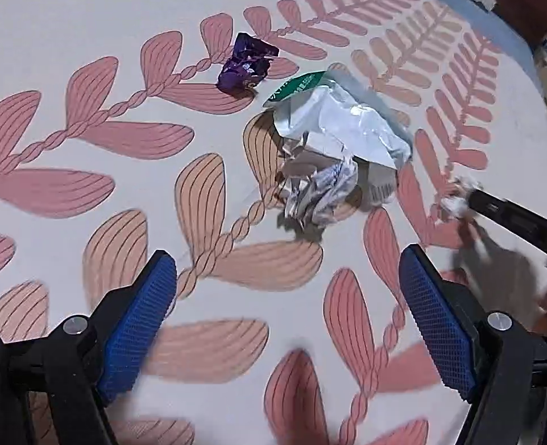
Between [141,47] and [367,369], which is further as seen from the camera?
[141,47]

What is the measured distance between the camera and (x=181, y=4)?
0.910 feet

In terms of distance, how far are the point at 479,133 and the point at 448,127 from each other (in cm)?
7.0

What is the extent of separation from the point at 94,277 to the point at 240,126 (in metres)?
0.141

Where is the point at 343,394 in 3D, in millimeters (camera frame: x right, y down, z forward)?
(35, 91, 166)

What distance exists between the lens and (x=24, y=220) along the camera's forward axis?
13.7 cm

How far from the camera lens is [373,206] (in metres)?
0.245

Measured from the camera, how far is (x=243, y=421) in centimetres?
13.8

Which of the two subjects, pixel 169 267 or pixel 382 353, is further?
pixel 382 353

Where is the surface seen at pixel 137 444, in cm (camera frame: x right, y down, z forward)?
(-5.4, 9.2, 11.3)

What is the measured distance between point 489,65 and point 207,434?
74.1 centimetres

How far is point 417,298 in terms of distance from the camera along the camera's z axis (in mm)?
101

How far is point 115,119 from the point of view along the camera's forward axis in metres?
0.193

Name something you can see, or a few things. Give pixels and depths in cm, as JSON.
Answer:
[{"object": "purple wrapper", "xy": [245, 64], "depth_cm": 23.3}]

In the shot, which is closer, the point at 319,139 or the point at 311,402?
the point at 311,402

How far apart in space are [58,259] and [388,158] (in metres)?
0.206

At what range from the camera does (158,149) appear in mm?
198

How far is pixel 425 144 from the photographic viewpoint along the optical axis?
319mm
